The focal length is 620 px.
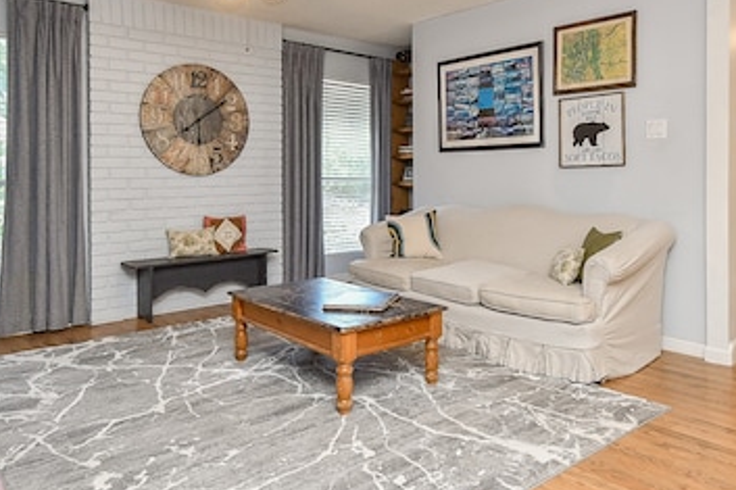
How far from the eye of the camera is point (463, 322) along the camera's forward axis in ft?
12.9

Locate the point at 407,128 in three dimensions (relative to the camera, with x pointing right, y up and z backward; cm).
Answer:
(45, 129, -663)

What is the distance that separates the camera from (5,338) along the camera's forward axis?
15.3 feet

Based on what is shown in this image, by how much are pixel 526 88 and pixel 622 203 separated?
1.17 metres

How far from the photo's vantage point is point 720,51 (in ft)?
11.1

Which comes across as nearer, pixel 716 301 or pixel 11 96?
pixel 716 301

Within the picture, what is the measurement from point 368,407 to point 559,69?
9.10 feet

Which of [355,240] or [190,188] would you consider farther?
[355,240]

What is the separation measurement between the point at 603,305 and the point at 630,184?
116 cm

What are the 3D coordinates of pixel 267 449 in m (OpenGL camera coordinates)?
(-0.40, -0.82, -2.72)

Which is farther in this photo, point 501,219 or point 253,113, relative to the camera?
point 253,113

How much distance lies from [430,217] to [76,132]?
2809 mm

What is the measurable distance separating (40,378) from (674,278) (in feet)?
12.5

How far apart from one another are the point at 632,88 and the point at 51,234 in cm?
427

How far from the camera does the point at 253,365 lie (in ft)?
12.5

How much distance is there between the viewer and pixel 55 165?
470 cm

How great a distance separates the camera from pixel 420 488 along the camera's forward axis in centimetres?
234

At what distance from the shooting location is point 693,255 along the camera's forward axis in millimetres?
3728

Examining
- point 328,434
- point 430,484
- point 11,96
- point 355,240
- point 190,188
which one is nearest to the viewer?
point 430,484

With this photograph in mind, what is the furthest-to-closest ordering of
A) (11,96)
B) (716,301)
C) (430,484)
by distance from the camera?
(11,96) → (716,301) → (430,484)

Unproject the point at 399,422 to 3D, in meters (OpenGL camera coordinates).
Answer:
(0.16, -0.79, -2.93)

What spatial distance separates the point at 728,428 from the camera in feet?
9.03

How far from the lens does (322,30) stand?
19.5 feet
